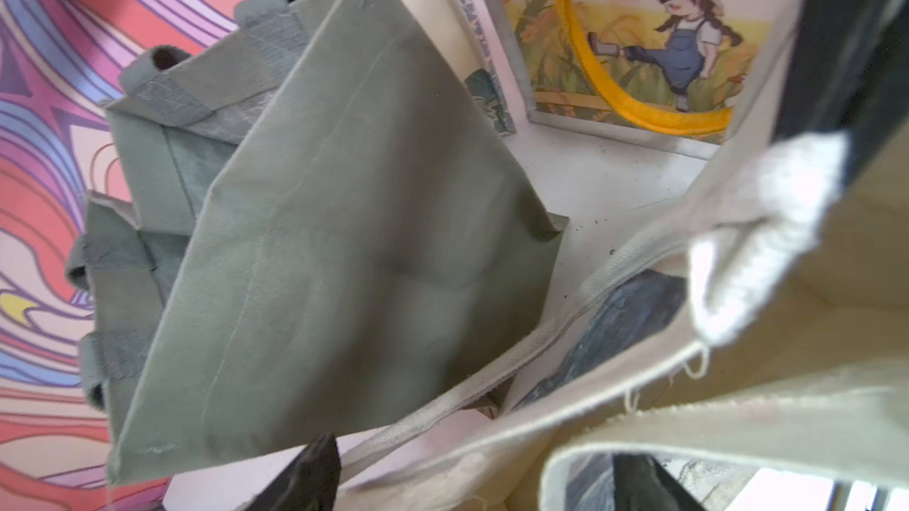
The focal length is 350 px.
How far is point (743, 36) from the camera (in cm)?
24.0
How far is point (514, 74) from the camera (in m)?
0.38
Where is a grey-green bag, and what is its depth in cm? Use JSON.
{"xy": [318, 163], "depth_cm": 16.0}
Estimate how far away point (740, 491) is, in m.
0.27
